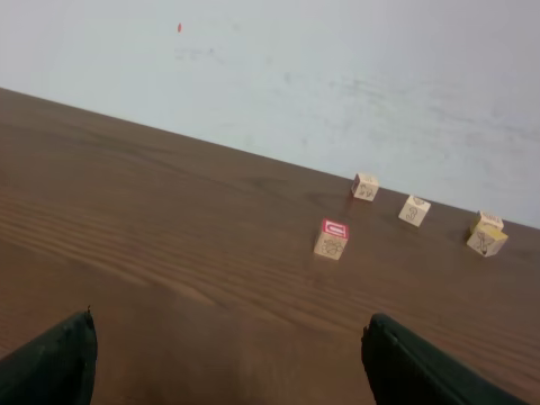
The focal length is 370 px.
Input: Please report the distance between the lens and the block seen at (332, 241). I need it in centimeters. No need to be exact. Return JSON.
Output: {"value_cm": 41}
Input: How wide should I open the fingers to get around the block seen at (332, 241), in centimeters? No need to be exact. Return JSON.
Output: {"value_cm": 3}
